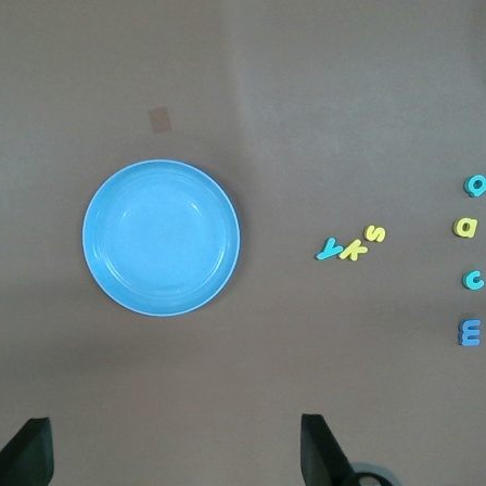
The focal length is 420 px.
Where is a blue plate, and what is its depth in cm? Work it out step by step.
Position in the image: (162, 232)
Endpoints: (82, 238), (239, 238)
Size in the image = 239 - 82 = 157 px
Physical size ≈ 19.6 cm
Distance from the camera = focal length · physical size / size in the image = 420 · 19.6 / 157 = 52.4 cm
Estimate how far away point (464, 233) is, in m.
0.543
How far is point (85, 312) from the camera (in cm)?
56.7
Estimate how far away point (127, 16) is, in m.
0.503
